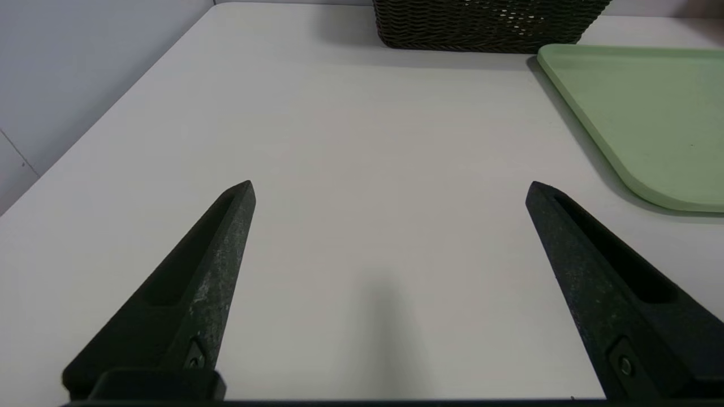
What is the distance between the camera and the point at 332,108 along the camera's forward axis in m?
0.341

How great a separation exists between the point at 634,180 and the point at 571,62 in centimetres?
21.4

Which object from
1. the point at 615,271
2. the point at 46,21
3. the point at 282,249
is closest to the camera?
the point at 615,271

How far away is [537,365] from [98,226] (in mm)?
273

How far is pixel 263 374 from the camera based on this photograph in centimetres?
17.4

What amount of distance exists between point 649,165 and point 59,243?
0.426m

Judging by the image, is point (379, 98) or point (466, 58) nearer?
point (379, 98)

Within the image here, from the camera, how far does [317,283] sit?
209 millimetres

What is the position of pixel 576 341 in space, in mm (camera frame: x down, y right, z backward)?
(72, 113, -187)

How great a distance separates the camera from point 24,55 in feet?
0.868

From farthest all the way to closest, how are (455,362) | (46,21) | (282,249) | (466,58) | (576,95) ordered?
(466,58)
(576,95)
(46,21)
(282,249)
(455,362)

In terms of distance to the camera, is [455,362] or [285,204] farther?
[285,204]

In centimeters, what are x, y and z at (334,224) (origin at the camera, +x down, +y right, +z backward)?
(1.6, -1.6, -24.1)

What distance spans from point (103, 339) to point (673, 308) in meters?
0.108

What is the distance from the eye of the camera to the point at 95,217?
0.243 meters

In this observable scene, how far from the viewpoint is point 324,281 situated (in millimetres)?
211

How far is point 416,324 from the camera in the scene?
0.630 feet

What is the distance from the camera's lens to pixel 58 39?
0.958 feet

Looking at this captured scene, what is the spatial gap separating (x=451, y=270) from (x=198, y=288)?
6.61 inches

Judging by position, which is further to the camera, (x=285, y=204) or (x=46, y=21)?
(x=46, y=21)

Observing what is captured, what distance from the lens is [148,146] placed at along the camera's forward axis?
29.9 centimetres

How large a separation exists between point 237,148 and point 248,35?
0.785 feet

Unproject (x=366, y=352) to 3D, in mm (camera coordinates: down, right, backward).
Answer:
(76, 4, -182)
